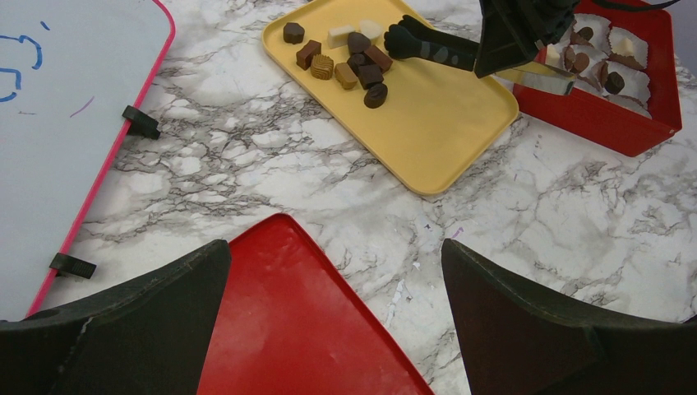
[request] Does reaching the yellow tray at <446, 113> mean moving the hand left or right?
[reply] Right!
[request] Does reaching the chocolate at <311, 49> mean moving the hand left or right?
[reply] Left!
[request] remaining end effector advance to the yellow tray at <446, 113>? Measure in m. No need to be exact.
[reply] The yellow tray at <446, 113> is 0.31 m ahead.
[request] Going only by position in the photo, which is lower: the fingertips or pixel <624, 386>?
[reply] In the photo, pixel <624, 386> appears lower than the fingertips.
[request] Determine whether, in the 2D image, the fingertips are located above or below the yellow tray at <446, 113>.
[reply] In the 2D image, the fingertips are below the yellow tray at <446, 113>.
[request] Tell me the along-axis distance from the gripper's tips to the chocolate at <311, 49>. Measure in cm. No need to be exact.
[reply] About 35 cm along the axis.
